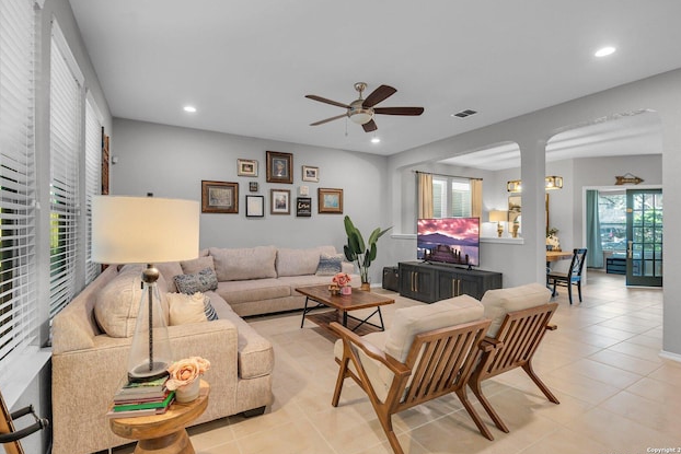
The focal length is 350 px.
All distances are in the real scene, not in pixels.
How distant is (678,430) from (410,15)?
10.2ft

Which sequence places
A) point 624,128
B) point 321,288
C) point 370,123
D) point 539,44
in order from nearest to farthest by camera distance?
point 539,44
point 370,123
point 321,288
point 624,128

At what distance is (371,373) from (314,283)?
9.82 ft

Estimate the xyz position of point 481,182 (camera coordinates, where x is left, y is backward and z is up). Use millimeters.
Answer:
(-3508, -8626, 1117)

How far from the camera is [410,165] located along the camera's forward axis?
21.4ft

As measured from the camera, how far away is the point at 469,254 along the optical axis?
17.0 feet

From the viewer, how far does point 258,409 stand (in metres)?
2.33

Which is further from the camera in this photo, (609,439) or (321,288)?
(321,288)

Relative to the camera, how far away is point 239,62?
3090 millimetres

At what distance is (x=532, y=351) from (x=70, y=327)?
2.80 metres

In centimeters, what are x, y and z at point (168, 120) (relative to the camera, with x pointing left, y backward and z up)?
(236, -476, 145)

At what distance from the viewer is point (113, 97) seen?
3.92 m

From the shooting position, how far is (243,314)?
14.6 feet

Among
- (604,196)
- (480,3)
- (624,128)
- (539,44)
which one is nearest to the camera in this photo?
(480,3)

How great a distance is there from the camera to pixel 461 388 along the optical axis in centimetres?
211

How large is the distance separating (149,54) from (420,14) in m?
2.23

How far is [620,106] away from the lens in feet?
11.4

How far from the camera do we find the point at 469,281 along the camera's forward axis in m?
4.89

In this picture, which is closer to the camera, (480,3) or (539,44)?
(480,3)

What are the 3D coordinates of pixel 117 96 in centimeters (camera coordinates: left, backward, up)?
(248, -389, 145)

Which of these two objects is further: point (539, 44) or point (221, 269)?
point (221, 269)

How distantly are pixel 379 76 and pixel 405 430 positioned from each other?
2.94 metres

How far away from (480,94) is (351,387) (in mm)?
3228
